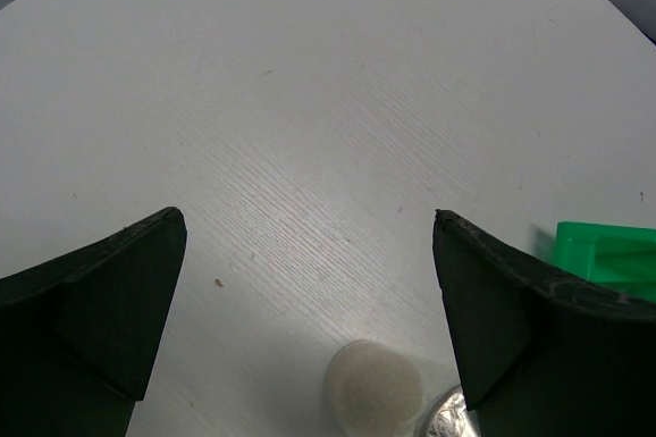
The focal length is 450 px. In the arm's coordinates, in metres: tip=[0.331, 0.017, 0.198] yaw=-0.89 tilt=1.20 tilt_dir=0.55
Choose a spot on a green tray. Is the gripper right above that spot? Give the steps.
Green tray: pixel (645, 263)
Going straight down, the gripper lands at: (237, 263)
Error right in the picture ≈ 0.330 m
Error up in the picture ≈ 0.004 m
Picture right, in the arm's axes = (cos(yaw), sin(yaw)) = (cos(-0.89), sin(-0.89)) = (0.629, -0.777)
Picture up, in the arm's axes = (-sin(yaw), cos(yaw)) = (0.777, 0.629)
Move = error right × picture right + error up × picture up = 0.330 × (0.629, -0.777) + 0.004 × (0.777, 0.629) = (0.211, -0.254) m
Goal = tip + move = (0.331, 0.017) + (0.211, -0.254) = (0.542, -0.237) m
Length of the move = √(0.211² + (-0.254)²) = 0.330 m
Lined up (within 0.02 m)? 0.330 ≥ 0.02, so no
